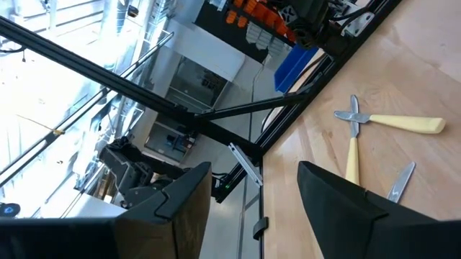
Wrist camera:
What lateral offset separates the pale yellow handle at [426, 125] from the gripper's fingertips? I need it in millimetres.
For the pale yellow handle at [426, 125]: 230 mm right.
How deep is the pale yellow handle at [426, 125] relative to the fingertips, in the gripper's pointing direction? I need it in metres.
Close to 0.17 m.
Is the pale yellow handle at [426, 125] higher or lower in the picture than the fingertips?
The pale yellow handle at [426, 125] is higher in the picture.
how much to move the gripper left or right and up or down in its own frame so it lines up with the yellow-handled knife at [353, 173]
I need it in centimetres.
The sideways and vertical offset from the gripper's axis to the yellow-handled knife at [353, 173] is 17 cm right and 13 cm down.
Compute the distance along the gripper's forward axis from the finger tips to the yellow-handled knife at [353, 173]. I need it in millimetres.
Approx. 211 mm.
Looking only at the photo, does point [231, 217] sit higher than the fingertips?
No.
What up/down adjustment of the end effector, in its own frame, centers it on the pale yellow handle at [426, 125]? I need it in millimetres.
The up/down offset of the pale yellow handle at [426, 125] from the tool axis, in the end effector's frame, is 37 mm down.
